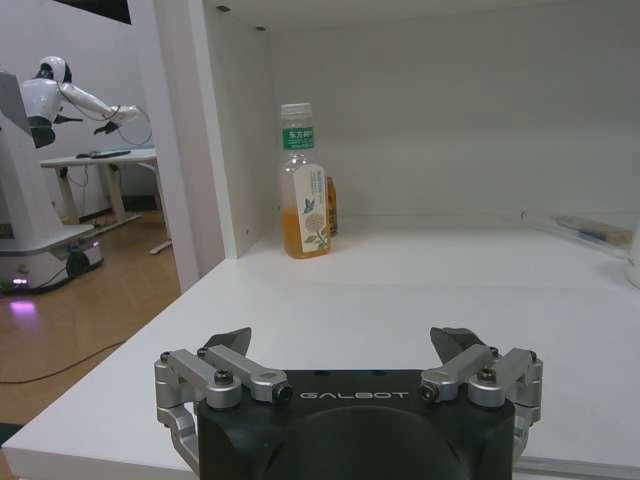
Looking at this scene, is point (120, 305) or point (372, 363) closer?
point (372, 363)

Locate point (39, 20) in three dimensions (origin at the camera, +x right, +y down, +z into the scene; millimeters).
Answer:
(-2658, -2133, 3695)

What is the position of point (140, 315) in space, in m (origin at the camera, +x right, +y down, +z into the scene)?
(-0.951, 0.367, 2.066)

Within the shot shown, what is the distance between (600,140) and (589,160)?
3.4 cm

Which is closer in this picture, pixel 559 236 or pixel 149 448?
pixel 149 448

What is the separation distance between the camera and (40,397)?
4.864 ft

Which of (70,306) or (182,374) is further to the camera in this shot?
(70,306)

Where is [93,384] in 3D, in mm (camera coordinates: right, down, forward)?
(-177, 108, 304)

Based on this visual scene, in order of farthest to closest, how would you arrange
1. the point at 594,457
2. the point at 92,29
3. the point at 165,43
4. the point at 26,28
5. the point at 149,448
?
the point at 92,29 → the point at 26,28 → the point at 165,43 → the point at 149,448 → the point at 594,457

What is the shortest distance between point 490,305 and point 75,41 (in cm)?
506.2

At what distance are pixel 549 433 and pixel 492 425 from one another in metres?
0.149

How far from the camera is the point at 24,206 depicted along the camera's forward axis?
2301mm

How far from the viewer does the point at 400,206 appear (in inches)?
28.74

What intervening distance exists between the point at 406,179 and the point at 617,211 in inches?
14.02

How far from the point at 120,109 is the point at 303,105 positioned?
2.721 m

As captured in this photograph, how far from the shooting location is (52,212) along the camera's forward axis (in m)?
2.493

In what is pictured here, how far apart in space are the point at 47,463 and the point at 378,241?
1.517 feet

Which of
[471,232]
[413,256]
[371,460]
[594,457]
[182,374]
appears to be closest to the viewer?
[371,460]

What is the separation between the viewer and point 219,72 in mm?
503

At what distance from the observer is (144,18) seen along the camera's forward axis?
0.712 m

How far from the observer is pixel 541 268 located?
469mm

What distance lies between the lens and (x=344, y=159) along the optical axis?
28.44 inches

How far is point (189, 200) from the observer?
32.22 inches
